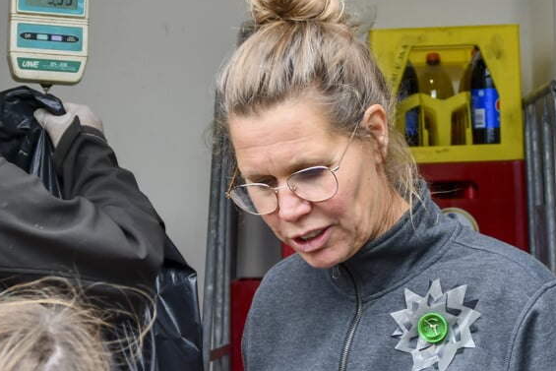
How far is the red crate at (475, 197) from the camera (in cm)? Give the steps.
Edge pixels: (420, 173), (526, 173)
Actual span ≈ 23.8 cm
Apparent span = 526 - 420 = 106 px
Focal length ≈ 1180 px
Distance from the camera = focal length * actual span / apparent span = 1180 * 23.8 / 106 = 264.9 cm
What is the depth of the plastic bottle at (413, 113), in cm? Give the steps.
Edge pixels: (407, 62), (411, 147)
Actual span ≈ 19.8 cm
Apparent span = sqrt((411 - 407)^2 + (147 - 62)^2) = 85 px
Distance from the camera = focal length * actual span / apparent span = 1180 * 19.8 / 85 = 274.9 cm
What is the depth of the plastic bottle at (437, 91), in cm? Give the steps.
Edge pixels: (437, 52), (437, 145)
Actual span ≈ 21.7 cm
Apparent span = 145 - 52 = 93 px
Distance from the camera = focal length * actual span / apparent span = 1180 * 21.7 / 93 = 275.3 cm
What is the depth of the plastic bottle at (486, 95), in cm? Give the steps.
Edge pixels: (476, 47), (481, 144)
Actual span ≈ 22.1 cm
Apparent span = sqrt((481 - 476)^2 + (144 - 47)^2) = 97 px
Distance from the camera = focal length * actual span / apparent span = 1180 * 22.1 / 97 = 268.8 cm
